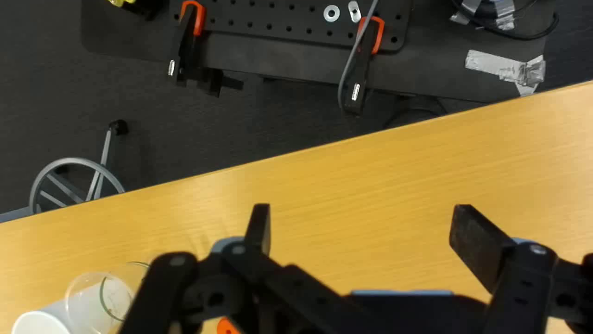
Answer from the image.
**Which of the two, the spot at (127, 200) or the spot at (533, 271), is further from the camera?**
The spot at (127, 200)

**Which of the two, the spot at (395, 189) or the spot at (159, 66), is further from the camera?**
The spot at (159, 66)

**Which of the two, the spot at (573, 228) or the spot at (176, 206), is further from the camera?**
The spot at (176, 206)

**What's the distance between the spot at (159, 66) and the spot at (369, 235) (inches)?**
56.0 inches

**What's the length of the vector from the spot at (573, 228) to the spot at (127, 200) (inches)?**
21.0 inches

**Give an estimate of the distance between the spot at (395, 189) and the spot at (533, 271). Give it in inches.**
11.6 inches

